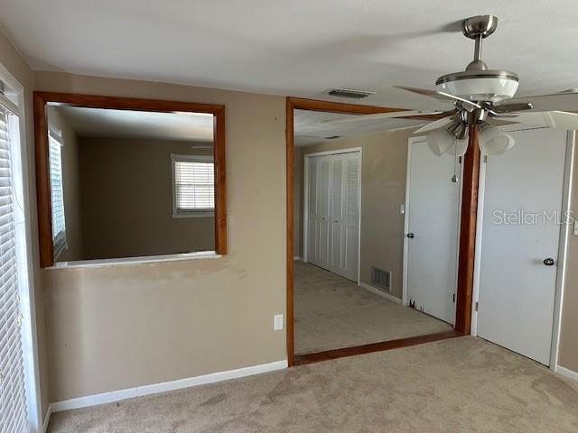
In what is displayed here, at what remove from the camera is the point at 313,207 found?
6.86m

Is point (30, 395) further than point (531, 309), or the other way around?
point (531, 309)

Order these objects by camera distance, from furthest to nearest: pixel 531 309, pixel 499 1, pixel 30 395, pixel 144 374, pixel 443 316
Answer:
pixel 443 316 > pixel 531 309 > pixel 144 374 > pixel 30 395 > pixel 499 1

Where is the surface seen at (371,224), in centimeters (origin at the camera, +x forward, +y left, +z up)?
(521, -112, -10)

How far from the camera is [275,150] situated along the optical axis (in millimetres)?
2891

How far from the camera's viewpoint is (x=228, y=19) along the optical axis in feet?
5.03

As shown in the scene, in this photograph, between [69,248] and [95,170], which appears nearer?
[69,248]

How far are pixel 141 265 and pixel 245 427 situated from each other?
1.22 metres

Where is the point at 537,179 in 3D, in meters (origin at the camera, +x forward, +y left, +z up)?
(3.12, -2.03, 0.30)

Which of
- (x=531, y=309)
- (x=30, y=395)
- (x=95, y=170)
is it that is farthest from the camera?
(x=95, y=170)

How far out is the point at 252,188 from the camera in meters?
2.85

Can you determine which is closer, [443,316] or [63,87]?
[63,87]

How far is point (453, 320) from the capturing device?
3957 millimetres

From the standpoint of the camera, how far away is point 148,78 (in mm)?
2451

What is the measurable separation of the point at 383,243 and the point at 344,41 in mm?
3577

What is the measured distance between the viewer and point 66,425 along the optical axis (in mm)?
2314

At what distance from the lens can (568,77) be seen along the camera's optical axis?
91.3 inches

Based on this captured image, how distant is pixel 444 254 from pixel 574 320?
4.38 feet

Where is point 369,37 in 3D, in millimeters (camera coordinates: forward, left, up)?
(1702, -359, 797)

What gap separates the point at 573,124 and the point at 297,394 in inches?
88.0

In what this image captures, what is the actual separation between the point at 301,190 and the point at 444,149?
5474 mm

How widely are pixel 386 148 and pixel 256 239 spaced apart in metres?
2.64

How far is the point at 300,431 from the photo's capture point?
2264 millimetres
